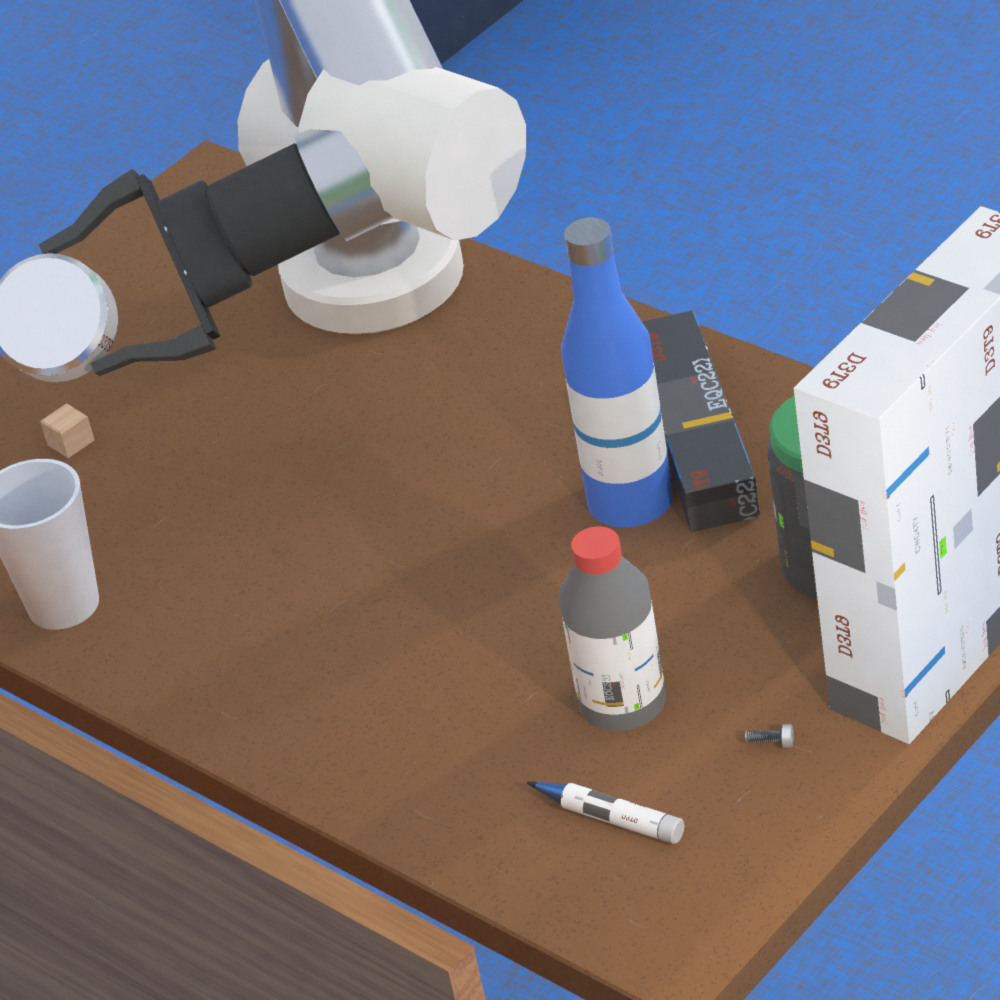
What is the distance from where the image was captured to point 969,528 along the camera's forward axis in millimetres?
1974

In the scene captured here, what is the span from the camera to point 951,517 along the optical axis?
6.396 feet

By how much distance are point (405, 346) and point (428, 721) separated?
40.2 cm

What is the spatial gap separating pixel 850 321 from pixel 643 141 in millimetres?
447

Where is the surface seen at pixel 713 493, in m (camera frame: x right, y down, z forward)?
(0.145, -0.004, 2.171)

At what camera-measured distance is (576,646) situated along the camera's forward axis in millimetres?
2020

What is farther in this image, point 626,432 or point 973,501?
point 626,432

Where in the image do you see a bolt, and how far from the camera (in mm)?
(772, 736), 2018 mm

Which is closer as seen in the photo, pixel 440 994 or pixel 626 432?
pixel 440 994

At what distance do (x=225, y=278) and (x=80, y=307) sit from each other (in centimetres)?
10.2

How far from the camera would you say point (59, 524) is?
2.15 metres

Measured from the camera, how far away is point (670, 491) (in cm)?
221.2

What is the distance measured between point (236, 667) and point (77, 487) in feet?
0.53

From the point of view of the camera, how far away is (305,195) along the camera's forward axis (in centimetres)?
215.9

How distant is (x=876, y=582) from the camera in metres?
1.93

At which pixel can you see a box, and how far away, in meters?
(699, 428), 2.215 meters

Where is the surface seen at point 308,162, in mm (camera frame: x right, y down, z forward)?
(-129, -227, 2155)

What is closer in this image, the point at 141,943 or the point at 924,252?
the point at 141,943

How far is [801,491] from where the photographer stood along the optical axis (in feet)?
6.73
